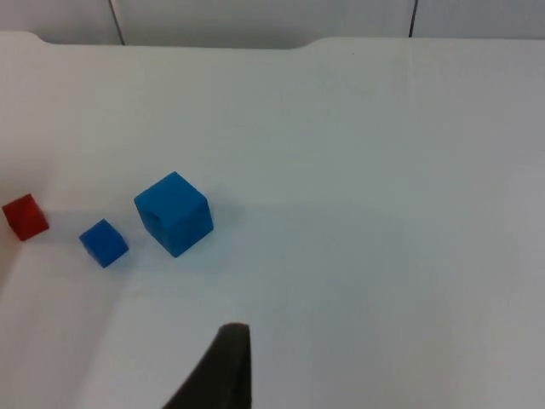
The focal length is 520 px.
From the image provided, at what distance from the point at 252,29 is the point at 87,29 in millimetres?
231

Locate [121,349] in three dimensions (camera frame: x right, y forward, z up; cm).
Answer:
(-12.7, 44.0, -11.0)

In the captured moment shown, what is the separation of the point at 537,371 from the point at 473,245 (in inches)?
4.81

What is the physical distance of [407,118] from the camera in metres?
0.59

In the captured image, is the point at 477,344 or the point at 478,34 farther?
the point at 478,34

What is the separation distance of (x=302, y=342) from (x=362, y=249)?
0.359 feet

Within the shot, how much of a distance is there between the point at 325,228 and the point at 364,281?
0.07m

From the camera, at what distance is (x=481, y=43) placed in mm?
671

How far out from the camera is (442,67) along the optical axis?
0.65 metres

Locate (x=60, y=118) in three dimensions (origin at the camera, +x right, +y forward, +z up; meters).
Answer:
(-0.251, 0.621, 0.120)

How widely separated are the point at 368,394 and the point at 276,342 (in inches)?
3.31

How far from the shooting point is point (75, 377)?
0.43 m

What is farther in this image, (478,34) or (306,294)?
(478,34)

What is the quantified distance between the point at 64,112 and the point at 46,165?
0.280ft

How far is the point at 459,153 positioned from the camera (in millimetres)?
558

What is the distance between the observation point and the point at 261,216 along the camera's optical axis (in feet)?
1.70

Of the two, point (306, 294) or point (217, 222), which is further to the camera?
point (217, 222)

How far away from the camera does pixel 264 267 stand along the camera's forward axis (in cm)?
48.3

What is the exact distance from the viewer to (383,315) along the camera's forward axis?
17.64 inches

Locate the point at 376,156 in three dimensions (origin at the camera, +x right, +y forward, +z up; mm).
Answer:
(114, 562, 68)

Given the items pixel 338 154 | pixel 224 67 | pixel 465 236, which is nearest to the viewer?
pixel 465 236

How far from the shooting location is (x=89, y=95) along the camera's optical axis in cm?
64.3

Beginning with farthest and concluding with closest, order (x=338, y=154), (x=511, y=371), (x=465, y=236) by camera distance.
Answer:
1. (x=338, y=154)
2. (x=465, y=236)
3. (x=511, y=371)
